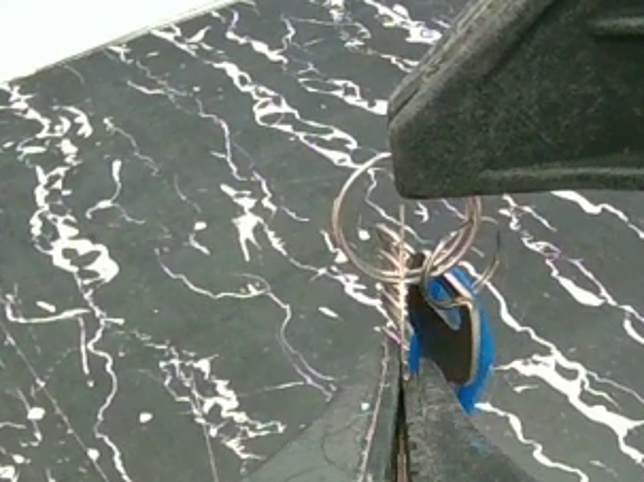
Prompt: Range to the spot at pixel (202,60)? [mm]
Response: It's 590 millimetres away.

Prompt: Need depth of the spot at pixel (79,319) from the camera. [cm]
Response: Looks like 42.5 centimetres.

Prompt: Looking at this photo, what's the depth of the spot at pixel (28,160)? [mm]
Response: I'd say 515 millimetres.

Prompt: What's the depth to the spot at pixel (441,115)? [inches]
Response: 4.7 inches from the camera.

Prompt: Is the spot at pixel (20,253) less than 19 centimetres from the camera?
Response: No

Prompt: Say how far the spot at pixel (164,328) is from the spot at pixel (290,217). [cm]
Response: Just about 9.9 centimetres.

